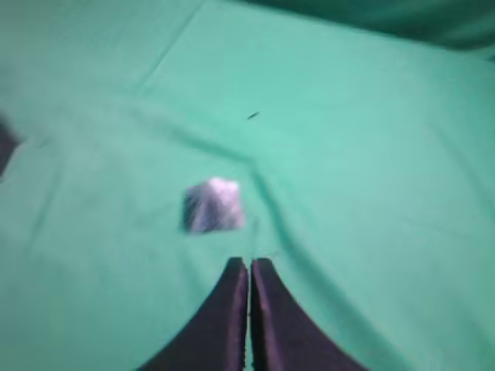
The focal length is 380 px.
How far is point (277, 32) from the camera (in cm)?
65.5
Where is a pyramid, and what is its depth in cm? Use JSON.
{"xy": [213, 205], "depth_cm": 40.4}
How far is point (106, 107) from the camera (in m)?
0.53
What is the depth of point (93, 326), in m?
0.35
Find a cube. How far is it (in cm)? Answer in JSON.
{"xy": [6, 148], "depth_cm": 45.6}
